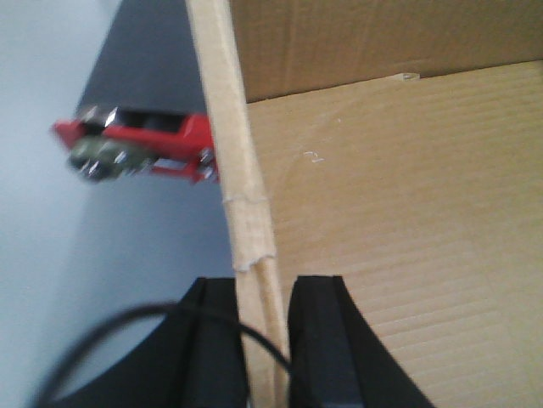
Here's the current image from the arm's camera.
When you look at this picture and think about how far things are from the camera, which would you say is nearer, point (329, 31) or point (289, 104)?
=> Point (329, 31).
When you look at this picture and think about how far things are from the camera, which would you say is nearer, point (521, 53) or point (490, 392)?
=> Point (490, 392).
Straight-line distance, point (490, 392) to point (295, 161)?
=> Around 19.3 centimetres.
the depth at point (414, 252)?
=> Around 29.2 centimetres.
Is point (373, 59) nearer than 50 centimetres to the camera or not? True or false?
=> True.
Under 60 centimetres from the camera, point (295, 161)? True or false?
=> True.
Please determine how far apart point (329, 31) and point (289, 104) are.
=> Around 7.0 centimetres.
